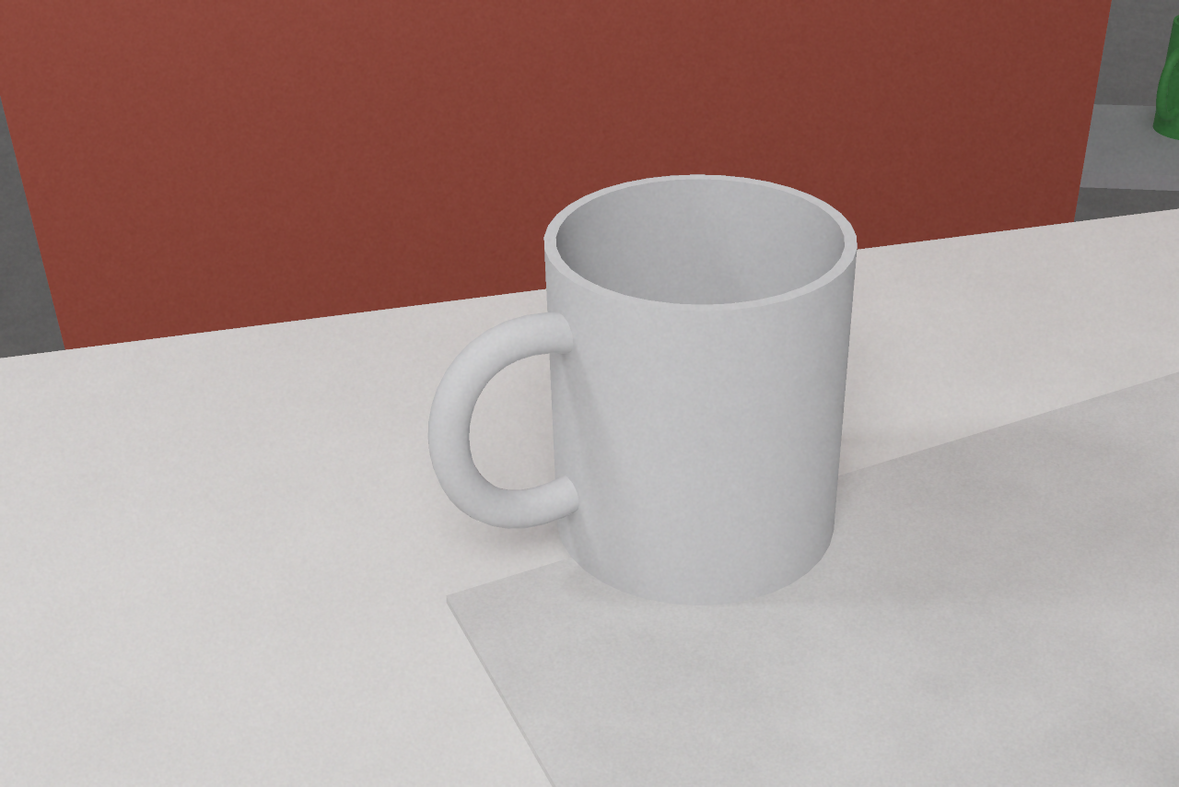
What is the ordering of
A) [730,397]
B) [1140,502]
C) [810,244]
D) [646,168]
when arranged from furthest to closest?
[646,168]
[1140,502]
[810,244]
[730,397]

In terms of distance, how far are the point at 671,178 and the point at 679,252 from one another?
0.071ft

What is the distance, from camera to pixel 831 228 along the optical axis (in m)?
0.36

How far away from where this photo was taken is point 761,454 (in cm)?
34.0

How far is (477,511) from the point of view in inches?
13.83

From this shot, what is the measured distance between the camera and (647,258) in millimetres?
390

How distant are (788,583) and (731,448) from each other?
0.168 feet

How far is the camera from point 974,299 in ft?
1.65

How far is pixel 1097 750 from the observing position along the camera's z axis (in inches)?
12.47

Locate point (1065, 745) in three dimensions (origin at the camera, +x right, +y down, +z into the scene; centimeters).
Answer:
(10.7, 7.9, 31.8)

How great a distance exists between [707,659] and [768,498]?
0.138 feet

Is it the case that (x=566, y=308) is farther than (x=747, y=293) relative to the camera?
No

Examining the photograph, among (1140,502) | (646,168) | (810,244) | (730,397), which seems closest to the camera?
(730,397)

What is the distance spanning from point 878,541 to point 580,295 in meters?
0.12

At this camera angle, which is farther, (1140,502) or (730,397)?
(1140,502)

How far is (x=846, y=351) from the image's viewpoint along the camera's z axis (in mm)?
353

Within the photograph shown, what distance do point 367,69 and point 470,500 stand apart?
392 mm

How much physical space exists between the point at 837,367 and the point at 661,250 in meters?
0.07

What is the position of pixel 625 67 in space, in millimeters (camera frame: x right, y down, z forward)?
(18, -165, 714)

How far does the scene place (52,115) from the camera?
663mm

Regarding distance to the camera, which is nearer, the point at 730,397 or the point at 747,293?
the point at 730,397

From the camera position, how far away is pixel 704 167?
752mm

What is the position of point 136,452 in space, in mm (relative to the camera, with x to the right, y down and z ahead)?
(-139, 18, 433)
